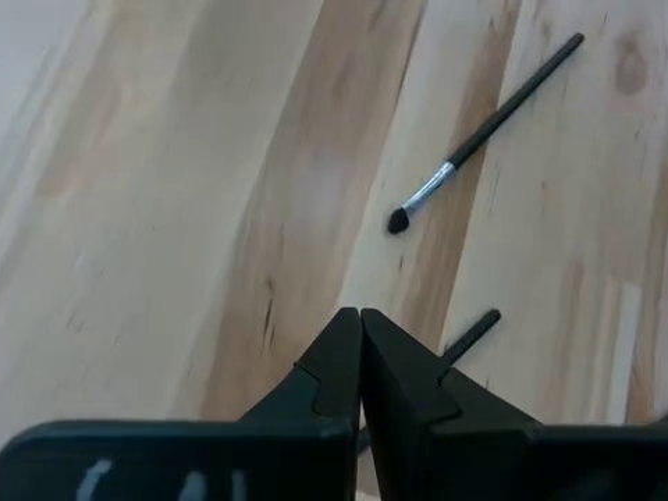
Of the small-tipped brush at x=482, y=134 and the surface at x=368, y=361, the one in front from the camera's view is the surface at x=368, y=361.
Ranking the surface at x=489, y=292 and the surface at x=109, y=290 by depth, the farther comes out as the surface at x=489, y=292.
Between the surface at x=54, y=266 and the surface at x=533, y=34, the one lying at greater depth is the surface at x=533, y=34.
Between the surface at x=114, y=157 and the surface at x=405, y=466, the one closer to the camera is the surface at x=405, y=466.
